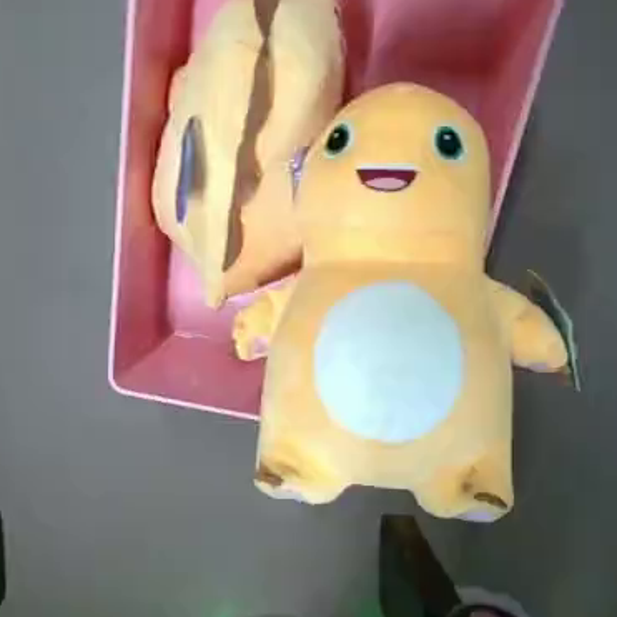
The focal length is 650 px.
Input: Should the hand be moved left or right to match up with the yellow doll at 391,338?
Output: right
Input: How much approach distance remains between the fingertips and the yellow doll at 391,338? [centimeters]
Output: 18.2 centimeters
